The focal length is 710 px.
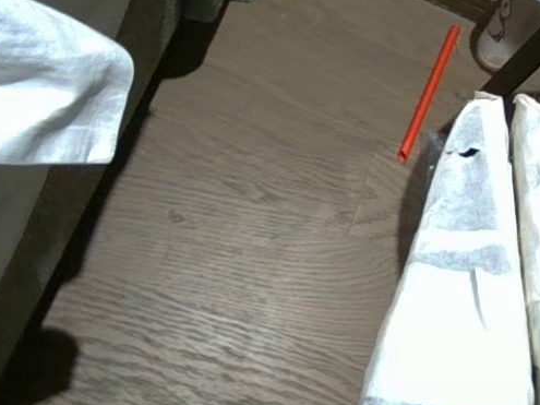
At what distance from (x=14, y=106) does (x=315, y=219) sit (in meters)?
0.623

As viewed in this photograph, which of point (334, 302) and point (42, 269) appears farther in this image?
point (334, 302)

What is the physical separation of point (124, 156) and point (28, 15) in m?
0.598

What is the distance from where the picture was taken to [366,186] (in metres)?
0.928

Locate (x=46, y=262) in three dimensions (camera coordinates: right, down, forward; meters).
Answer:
(-0.178, 0.049, 0.650)

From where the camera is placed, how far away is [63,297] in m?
0.825

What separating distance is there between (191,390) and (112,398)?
0.078m

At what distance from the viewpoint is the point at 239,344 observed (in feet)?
2.761

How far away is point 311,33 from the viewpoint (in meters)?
0.986

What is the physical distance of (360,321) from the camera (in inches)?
34.04

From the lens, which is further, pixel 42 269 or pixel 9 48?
pixel 42 269

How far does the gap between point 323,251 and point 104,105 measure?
58.3 centimetres

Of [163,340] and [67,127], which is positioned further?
[163,340]

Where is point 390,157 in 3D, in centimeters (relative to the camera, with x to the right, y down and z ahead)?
(16.4, -6.0, 95.0)

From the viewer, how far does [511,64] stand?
0.812m

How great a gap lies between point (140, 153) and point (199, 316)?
0.662 feet

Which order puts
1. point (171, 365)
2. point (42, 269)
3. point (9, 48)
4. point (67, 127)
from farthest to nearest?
1. point (171, 365)
2. point (42, 269)
3. point (67, 127)
4. point (9, 48)

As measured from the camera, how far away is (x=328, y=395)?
0.842m

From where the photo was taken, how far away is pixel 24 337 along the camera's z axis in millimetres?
805

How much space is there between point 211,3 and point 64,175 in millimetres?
275

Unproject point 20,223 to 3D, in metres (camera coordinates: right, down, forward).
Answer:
(-0.144, 0.011, 0.472)

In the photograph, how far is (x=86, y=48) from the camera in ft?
0.987

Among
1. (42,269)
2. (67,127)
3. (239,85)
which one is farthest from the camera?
(239,85)
